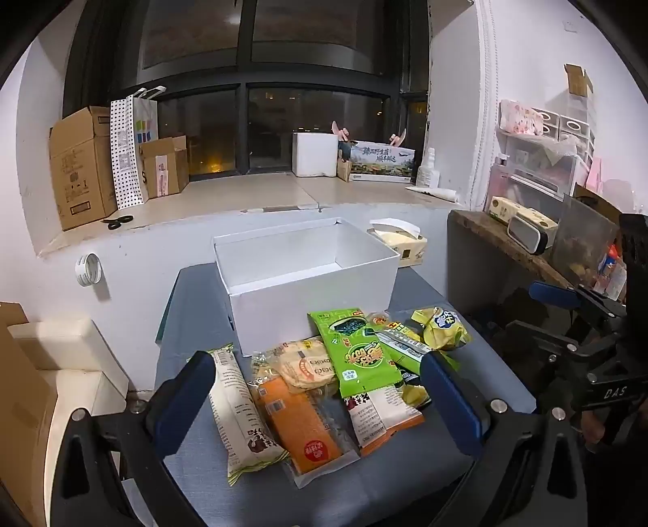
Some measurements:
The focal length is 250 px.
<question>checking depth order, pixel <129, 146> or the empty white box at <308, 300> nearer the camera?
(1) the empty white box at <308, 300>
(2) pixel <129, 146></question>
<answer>1</answer>
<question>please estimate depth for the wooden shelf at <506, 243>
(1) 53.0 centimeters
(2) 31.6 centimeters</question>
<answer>1</answer>
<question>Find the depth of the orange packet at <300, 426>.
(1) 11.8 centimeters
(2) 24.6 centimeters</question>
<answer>2</answer>
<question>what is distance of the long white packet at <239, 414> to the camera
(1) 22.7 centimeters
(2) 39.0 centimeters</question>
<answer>1</answer>
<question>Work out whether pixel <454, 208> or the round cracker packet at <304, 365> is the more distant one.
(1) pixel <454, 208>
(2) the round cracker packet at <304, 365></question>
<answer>1</answer>
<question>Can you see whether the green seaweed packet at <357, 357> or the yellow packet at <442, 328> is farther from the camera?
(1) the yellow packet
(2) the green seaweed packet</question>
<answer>1</answer>
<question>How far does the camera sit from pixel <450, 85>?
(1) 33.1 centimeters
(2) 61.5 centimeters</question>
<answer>2</answer>
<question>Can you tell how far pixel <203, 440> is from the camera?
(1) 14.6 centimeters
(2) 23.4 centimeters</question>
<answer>2</answer>
